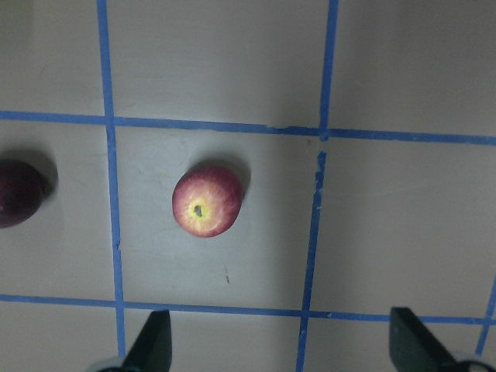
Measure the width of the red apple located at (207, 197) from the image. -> 0.070 m
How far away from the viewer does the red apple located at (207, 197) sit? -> 0.362 m
